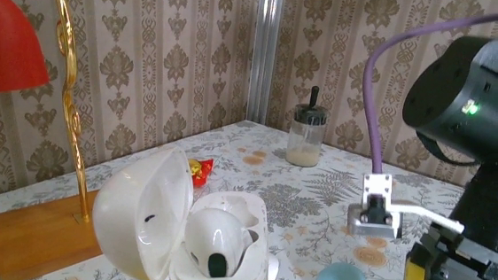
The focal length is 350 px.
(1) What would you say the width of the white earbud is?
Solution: Approx. 0.013m.
